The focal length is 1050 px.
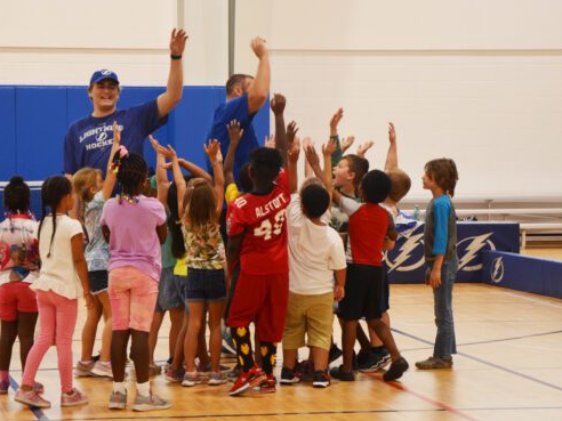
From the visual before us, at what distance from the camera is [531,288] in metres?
13.2

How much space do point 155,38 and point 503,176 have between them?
7055 mm

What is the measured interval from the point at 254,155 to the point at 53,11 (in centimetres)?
1274

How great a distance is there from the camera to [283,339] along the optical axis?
7.46 metres

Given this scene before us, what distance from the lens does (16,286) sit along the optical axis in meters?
6.72

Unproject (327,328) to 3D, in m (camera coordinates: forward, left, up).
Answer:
(7.33, -0.32, -0.82)

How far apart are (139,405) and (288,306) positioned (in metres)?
1.35

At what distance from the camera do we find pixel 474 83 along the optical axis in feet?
65.9

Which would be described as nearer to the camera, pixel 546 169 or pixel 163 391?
pixel 163 391

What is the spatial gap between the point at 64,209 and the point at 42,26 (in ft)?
42.3

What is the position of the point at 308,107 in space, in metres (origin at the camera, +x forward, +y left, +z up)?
(19.57, -0.52, 1.90)

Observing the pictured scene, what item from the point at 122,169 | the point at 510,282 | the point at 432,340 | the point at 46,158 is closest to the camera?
the point at 122,169

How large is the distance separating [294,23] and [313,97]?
1402 millimetres

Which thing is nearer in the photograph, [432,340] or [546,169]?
[432,340]

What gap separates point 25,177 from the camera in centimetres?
1721

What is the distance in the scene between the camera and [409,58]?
65.0ft

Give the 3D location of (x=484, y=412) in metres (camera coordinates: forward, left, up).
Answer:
(6.68, -1.28, -1.27)

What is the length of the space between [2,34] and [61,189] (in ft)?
42.4

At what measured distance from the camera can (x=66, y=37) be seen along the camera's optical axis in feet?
61.7

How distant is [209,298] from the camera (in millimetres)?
7277

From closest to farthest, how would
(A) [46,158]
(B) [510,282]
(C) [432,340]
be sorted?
(C) [432,340] → (B) [510,282] → (A) [46,158]

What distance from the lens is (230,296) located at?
752 cm

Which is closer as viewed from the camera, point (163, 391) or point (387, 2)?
point (163, 391)
